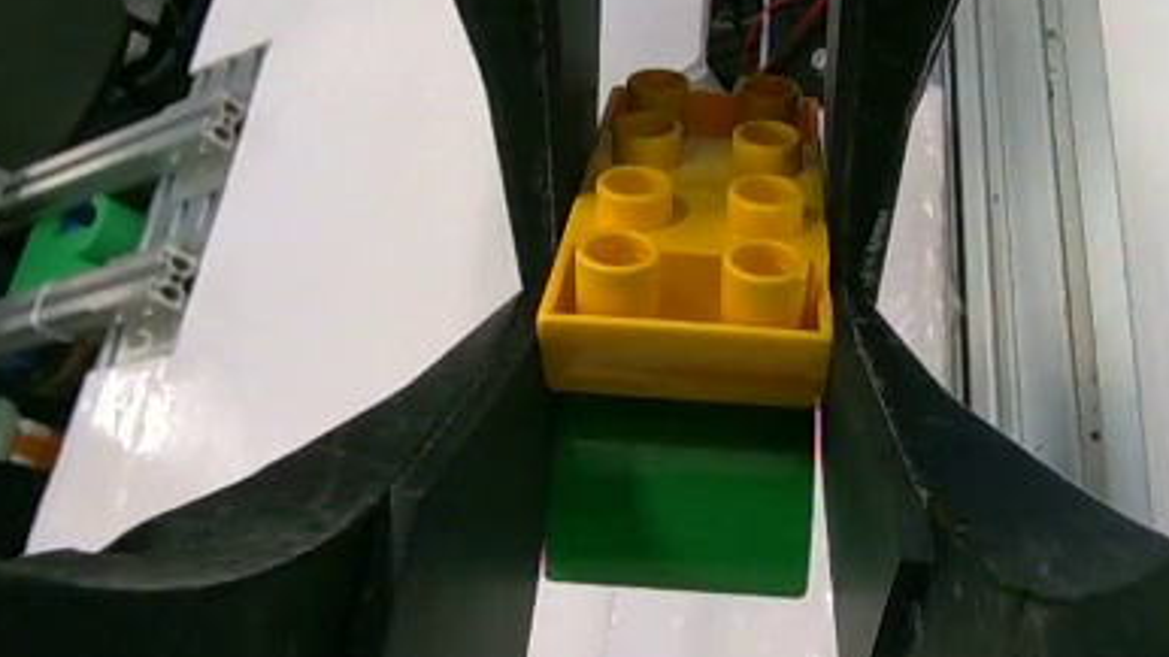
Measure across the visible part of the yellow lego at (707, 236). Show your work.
Physical size ~ 3.1 cm
Edge pixels: (567, 227), (824, 244)
Apparent size = sqrt((824 - 567)**2 + (244 - 227)**2) = 258 px
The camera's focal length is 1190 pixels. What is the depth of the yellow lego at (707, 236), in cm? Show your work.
Depth = focal length * physical size / apparent size = 1190 * 3.1 / 258 = 14.3 cm
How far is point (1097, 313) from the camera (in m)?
0.42
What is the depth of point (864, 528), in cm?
8.9
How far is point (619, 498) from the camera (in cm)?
13.9
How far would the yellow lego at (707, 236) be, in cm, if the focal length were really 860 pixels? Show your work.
Depth = focal length * physical size / apparent size = 860 * 3.1 / 258 = 10.3 cm
